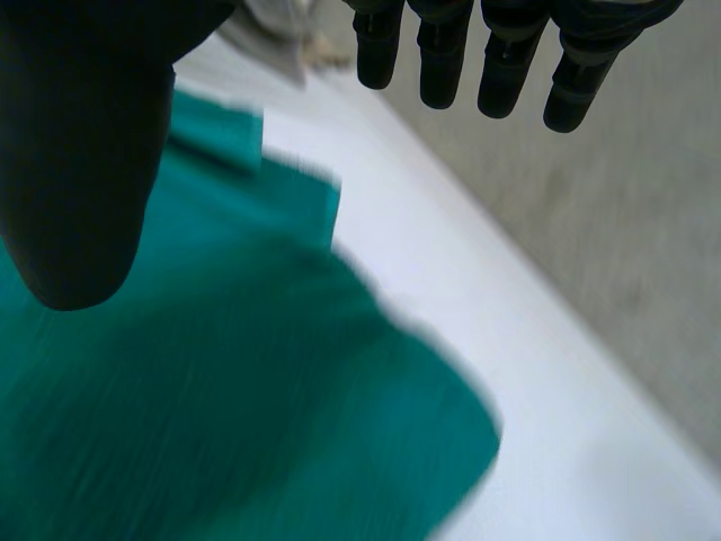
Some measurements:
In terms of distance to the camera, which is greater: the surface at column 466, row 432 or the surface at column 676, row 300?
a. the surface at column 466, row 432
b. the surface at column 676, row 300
b. the surface at column 676, row 300
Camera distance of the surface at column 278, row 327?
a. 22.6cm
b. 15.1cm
a. 22.6cm
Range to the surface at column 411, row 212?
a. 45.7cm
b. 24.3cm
a. 45.7cm
